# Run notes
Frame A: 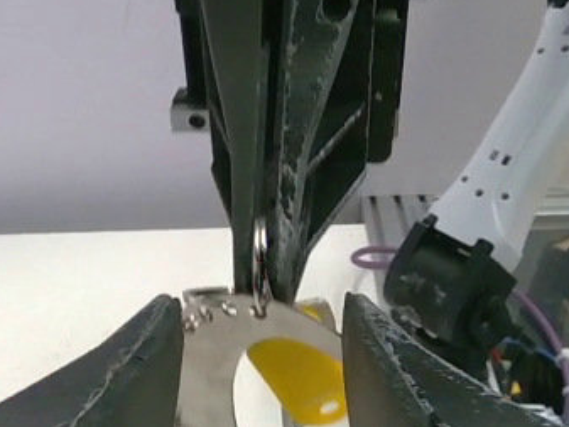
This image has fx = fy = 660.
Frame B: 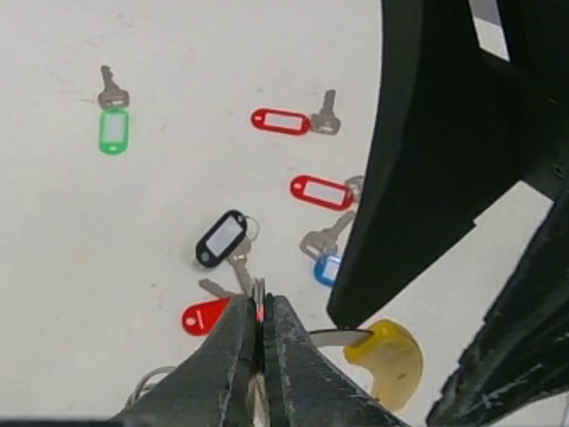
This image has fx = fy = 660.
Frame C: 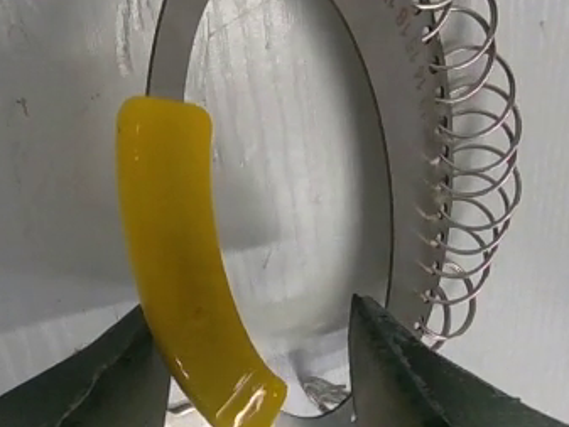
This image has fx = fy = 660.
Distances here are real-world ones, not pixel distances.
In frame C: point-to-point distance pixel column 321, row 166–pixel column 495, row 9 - 5.7 centimetres
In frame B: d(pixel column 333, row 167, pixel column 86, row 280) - 20.5 centimetres
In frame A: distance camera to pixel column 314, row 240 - 19.5 centimetres
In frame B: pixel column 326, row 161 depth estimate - 52.5 centimetres
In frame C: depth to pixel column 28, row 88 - 12.7 centimetres
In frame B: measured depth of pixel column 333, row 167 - 52.1 centimetres
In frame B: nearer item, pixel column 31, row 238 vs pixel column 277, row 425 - Pixel column 277, row 425
